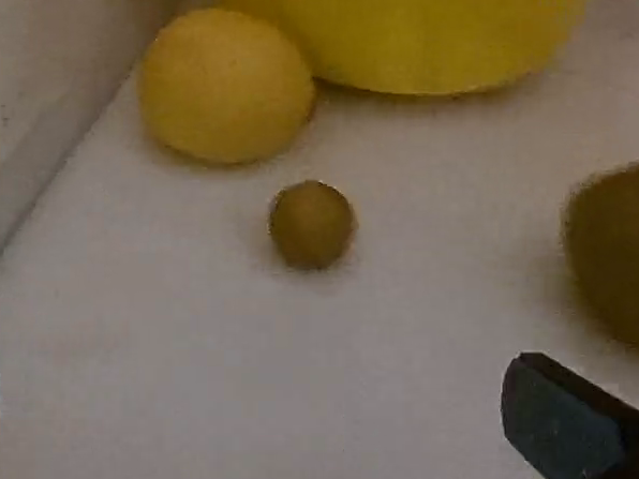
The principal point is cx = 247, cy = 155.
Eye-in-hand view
Provide the 3D position vector of the yellow lemon in the camera's frame, axes x right, y down, z forward, in inches.

(-0.3, -1.1, 10.5)

